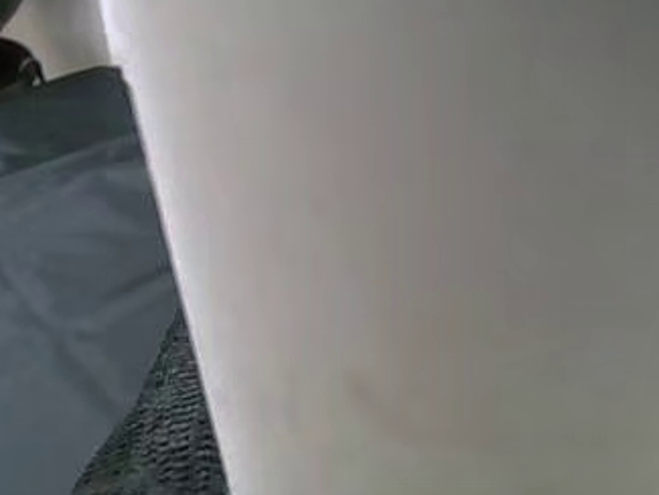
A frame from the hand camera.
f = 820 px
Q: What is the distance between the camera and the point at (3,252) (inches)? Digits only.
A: 20.5
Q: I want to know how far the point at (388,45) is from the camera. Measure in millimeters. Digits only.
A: 44
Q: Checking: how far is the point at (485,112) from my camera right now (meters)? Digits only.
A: 0.045
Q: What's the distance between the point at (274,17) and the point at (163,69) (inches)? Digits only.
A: 0.4
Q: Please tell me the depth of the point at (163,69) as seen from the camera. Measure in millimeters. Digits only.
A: 52
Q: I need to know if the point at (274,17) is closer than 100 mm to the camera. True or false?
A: true
